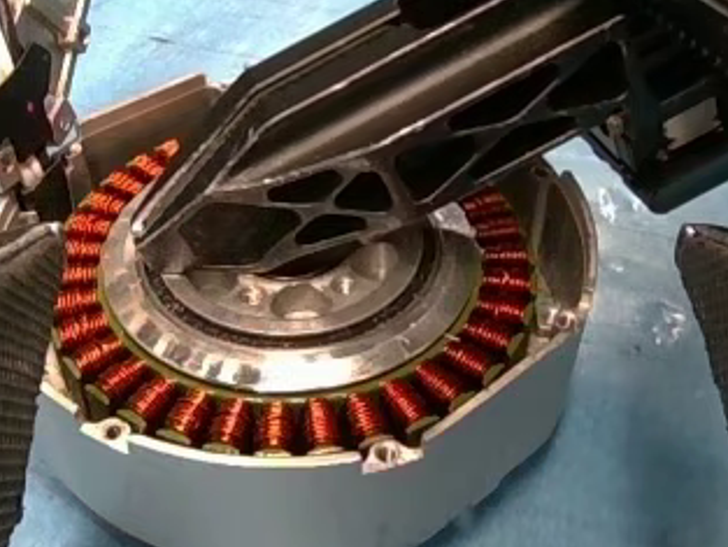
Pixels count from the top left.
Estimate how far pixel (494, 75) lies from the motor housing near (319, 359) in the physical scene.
4.5 centimeters
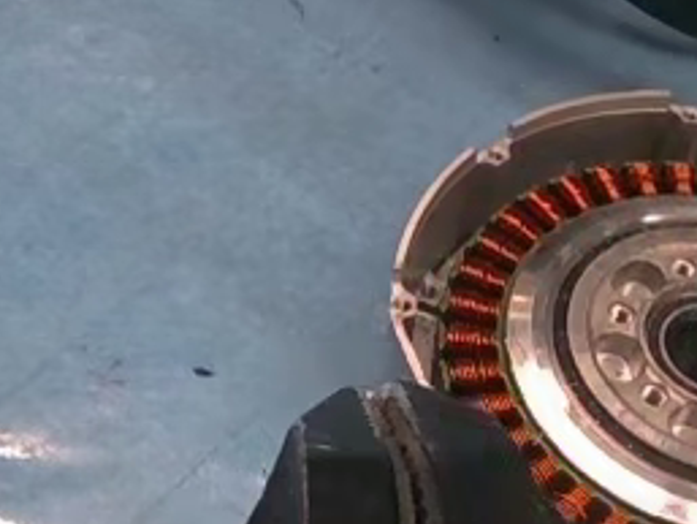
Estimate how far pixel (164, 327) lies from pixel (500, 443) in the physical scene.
11.0 centimeters
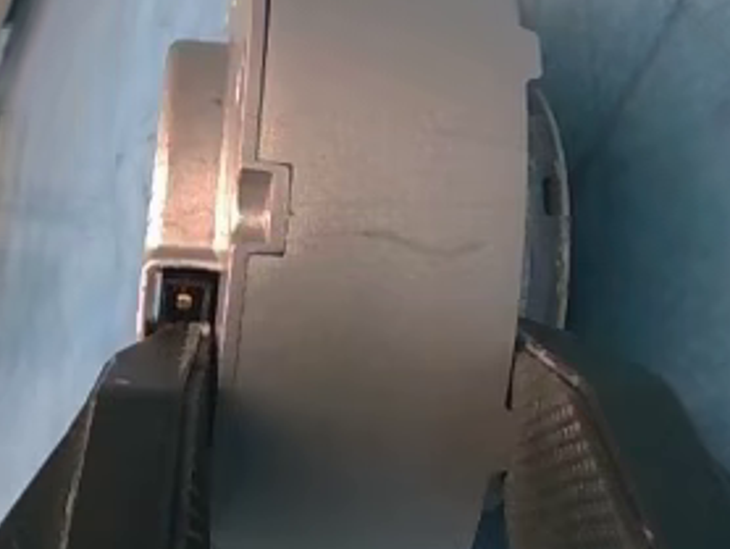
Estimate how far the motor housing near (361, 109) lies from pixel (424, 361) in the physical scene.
2.4 centimeters
